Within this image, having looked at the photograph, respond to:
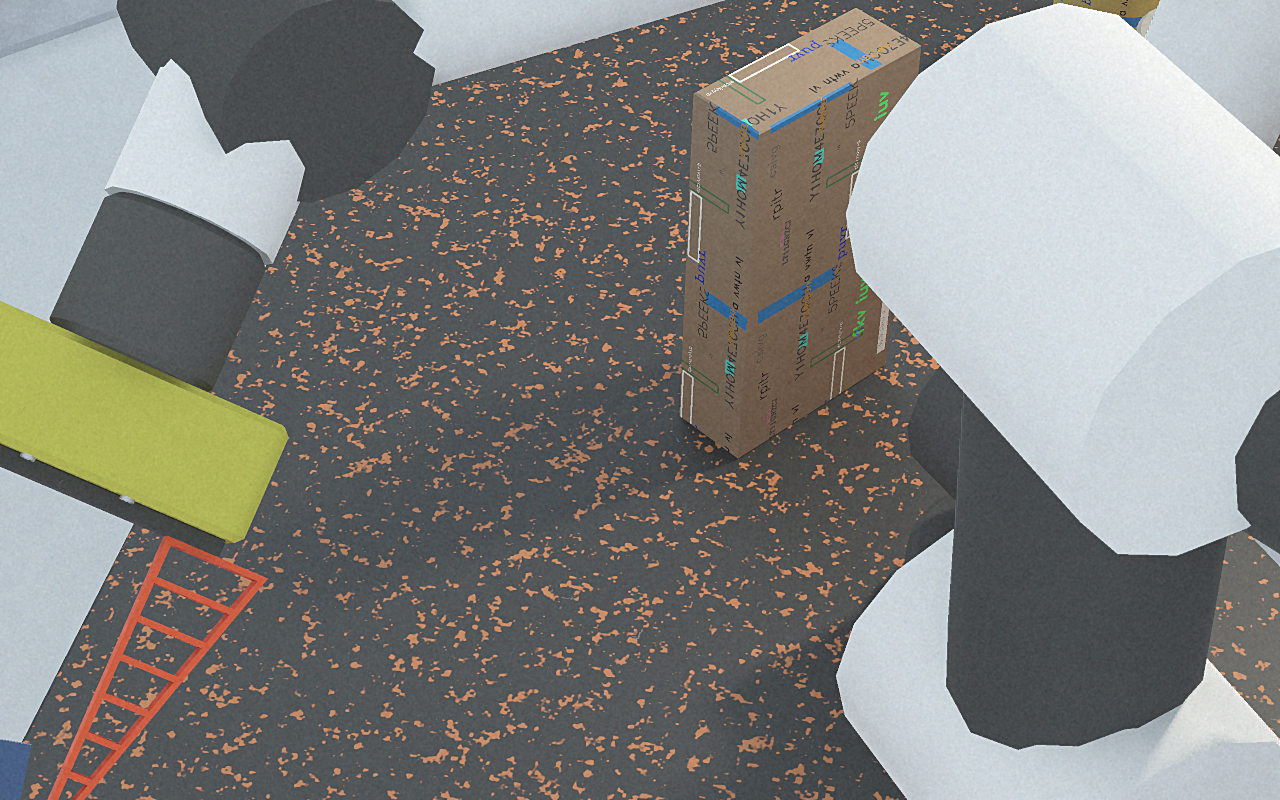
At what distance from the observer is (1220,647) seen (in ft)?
3.601

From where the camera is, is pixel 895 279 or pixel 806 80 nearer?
pixel 895 279

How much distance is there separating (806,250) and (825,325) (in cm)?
5.5

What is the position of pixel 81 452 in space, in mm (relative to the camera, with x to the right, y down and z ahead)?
(-178, 17, 827)

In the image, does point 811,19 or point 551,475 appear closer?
point 551,475

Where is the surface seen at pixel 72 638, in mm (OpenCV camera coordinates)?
(-485, 204, 2221)

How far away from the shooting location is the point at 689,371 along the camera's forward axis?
1.174 metres

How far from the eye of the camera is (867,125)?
1.109 m

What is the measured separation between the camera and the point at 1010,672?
31.44 inches

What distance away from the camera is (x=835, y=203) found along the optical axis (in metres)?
1.123

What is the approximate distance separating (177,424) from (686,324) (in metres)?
0.367

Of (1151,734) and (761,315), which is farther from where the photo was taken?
(761,315)

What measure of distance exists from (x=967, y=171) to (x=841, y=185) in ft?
1.355

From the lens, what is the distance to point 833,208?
1124mm

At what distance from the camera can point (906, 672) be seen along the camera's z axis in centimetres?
85.7

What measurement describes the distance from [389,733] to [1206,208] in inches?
19.40

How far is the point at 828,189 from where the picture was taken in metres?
1.113
